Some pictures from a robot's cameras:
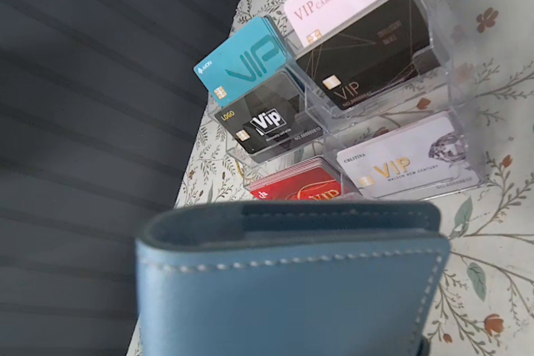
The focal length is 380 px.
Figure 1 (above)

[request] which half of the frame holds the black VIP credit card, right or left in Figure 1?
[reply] Right.
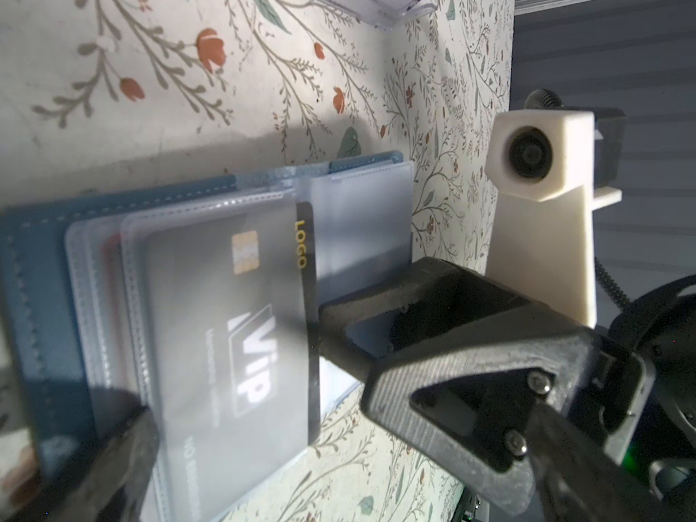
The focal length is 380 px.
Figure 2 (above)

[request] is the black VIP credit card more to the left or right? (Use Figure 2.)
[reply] Left.
